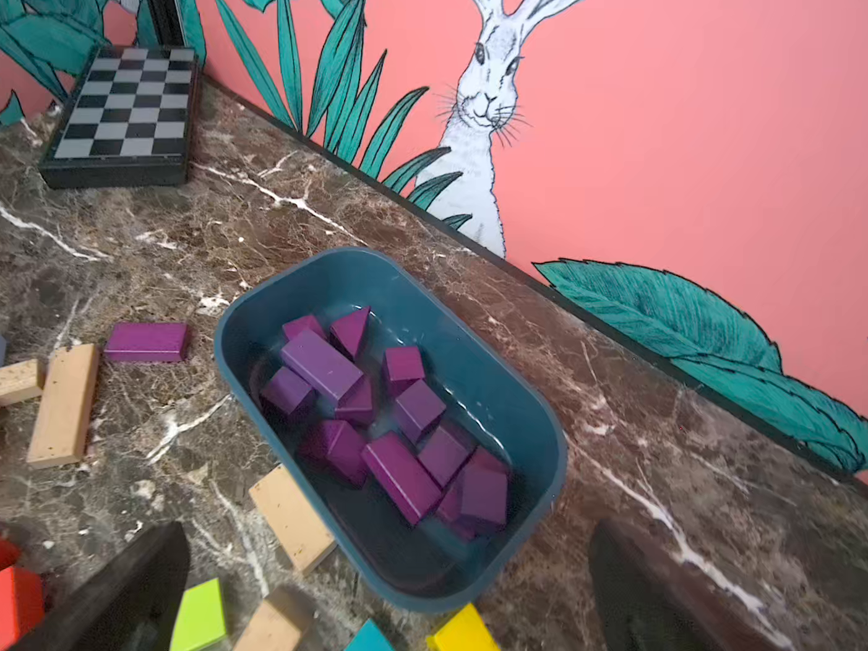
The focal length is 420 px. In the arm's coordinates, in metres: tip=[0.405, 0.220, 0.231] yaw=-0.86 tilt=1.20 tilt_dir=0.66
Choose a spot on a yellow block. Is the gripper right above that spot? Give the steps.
Yellow block: at (463, 645)
Spot straight below the gripper: (335, 650)
Gap right in the image ≈ 0.072 m
Gap up in the image ≈ 0.001 m
Image right, in the arm's axes = (cos(yaw), sin(yaw)) = (cos(-0.86), sin(-0.86)) = (0.652, -0.758)
Image up, in the arm's axes = (-sin(yaw), cos(yaw)) = (0.758, 0.652)
Move = gap right · image right + gap up · image up = 0.072 · (0.652, -0.758) + 0.001 · (0.758, 0.652) = (0.048, -0.054) m
Target = tip + move = (0.405, 0.220) + (0.048, -0.054) = (0.453, 0.166) m
Distance to move = √(0.048² + (-0.054)²) = 0.072 m
Lined up (within 0.02 m)? 0.072 ≥ 0.02, so no
